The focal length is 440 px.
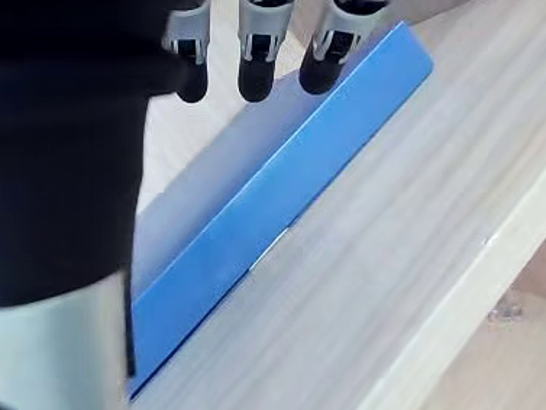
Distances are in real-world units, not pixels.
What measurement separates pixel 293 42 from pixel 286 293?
0.330 metres

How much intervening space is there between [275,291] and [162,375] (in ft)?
0.268

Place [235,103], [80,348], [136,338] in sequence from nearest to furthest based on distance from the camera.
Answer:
[80,348], [136,338], [235,103]

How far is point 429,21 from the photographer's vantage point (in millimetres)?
352

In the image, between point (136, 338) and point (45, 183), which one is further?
point (136, 338)

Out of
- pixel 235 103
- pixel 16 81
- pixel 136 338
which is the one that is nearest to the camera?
pixel 16 81

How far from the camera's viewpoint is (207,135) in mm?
472

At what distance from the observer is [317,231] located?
9.80 inches

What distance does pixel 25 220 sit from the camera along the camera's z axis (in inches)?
2.14

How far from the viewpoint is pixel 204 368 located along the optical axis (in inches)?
9.05

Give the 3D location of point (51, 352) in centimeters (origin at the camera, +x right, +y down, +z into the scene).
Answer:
(-3.4, 2.3, 6.3)

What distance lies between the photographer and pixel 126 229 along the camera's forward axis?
0.067 m

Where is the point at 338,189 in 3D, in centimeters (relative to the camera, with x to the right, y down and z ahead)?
(3.6, -0.9, 26.6)

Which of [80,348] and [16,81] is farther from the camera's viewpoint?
[80,348]

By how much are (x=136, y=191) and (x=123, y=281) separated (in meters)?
0.016

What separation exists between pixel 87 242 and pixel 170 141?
1.338 feet

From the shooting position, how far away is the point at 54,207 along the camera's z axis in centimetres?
5.6

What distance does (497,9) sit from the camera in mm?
298

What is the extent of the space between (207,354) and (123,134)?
19.8 centimetres

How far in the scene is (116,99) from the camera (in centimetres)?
5.6

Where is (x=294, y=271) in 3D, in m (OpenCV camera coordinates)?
(0.010, 0.035, 0.238)

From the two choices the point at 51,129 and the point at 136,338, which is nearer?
the point at 51,129

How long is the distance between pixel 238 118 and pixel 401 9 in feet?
0.561
